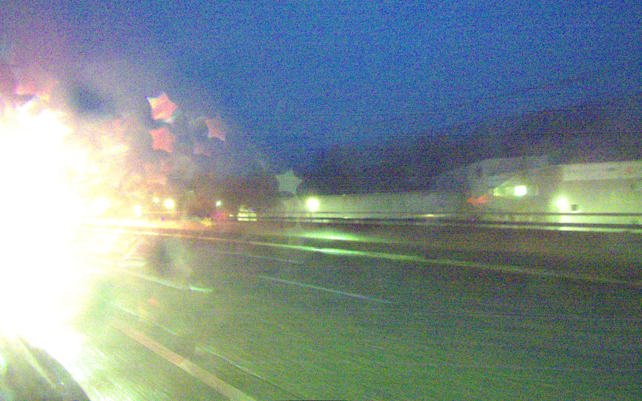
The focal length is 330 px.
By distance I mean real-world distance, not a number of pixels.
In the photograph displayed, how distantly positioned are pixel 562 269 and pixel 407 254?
3.14m

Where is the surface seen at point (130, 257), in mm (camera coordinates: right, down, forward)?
(-5528, 1685, 9918)

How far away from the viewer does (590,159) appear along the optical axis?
34.0 meters

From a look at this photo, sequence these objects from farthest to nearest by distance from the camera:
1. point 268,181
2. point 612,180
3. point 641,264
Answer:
point 268,181
point 612,180
point 641,264

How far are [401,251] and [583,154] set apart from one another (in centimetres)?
3619

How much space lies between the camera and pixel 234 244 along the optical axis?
1279cm

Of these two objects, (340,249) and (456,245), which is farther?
(340,249)

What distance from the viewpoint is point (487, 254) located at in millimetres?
7323

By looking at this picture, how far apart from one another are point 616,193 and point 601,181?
6.04 feet

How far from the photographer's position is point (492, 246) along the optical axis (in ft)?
23.7

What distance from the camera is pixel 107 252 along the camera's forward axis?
37.8 feet

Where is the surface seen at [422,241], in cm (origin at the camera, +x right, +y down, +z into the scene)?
(264, 102, 828)

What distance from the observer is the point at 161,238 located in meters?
15.7

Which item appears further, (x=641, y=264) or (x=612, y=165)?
(x=612, y=165)

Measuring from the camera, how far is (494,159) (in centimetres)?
5829

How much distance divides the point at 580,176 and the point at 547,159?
2586 centimetres

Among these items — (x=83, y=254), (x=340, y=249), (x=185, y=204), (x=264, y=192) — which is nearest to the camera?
(x=340, y=249)

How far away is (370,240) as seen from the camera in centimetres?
923

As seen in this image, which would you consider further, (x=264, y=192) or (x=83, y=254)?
(x=264, y=192)

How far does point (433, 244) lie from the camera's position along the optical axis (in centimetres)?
806

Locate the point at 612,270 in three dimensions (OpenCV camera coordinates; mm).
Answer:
(5254, 1220, 5911)

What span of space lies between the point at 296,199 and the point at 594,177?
53.6 m

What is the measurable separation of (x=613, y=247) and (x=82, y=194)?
50911 mm
